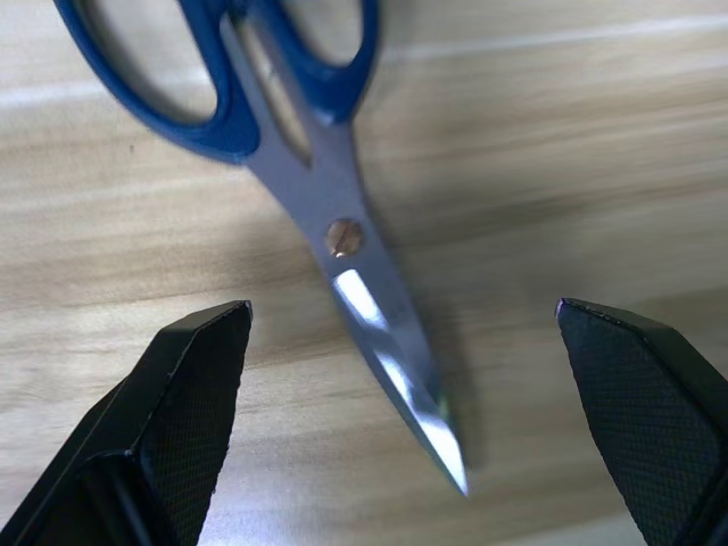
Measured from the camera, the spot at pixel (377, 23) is 12.7 centimetres away.
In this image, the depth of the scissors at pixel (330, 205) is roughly 12.2 centimetres.
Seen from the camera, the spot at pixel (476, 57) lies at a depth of 13.2 centimetres.
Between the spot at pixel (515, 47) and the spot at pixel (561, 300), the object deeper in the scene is the spot at pixel (515, 47).
